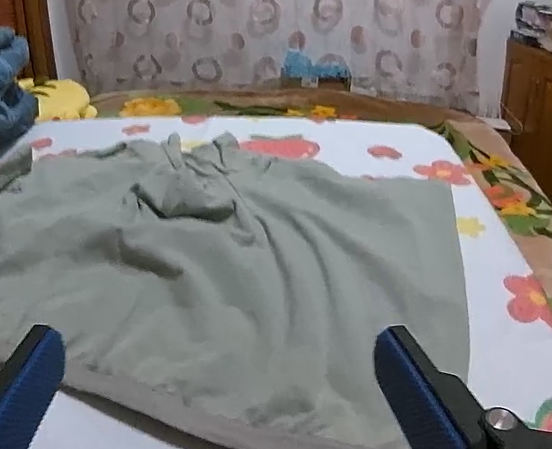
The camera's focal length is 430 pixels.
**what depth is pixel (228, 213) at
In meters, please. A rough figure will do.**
0.29 m

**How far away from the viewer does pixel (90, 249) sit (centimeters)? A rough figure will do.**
26 cm

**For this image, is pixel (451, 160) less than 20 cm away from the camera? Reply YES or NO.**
NO

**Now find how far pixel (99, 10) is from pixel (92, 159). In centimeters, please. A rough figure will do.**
210 cm

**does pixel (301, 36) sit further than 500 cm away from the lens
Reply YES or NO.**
NO

